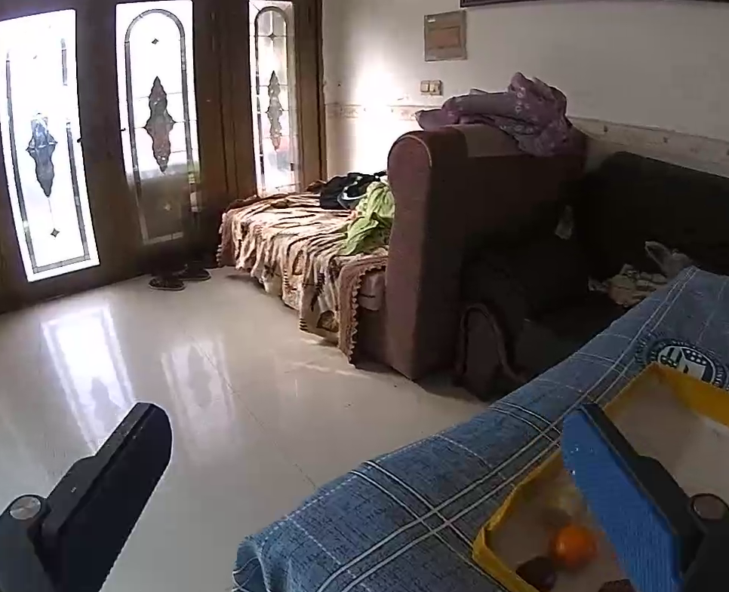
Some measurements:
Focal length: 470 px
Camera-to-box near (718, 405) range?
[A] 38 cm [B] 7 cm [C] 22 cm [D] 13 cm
[A] 38 cm
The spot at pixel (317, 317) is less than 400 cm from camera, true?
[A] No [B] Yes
[B] Yes
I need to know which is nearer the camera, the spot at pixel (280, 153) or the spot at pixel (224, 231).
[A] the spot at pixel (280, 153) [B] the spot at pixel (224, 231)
[B] the spot at pixel (224, 231)
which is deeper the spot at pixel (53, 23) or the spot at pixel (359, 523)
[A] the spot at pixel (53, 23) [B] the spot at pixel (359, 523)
[A] the spot at pixel (53, 23)
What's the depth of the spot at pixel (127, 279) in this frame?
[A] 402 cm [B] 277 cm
[B] 277 cm
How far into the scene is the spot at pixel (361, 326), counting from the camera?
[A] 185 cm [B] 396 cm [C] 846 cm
[A] 185 cm
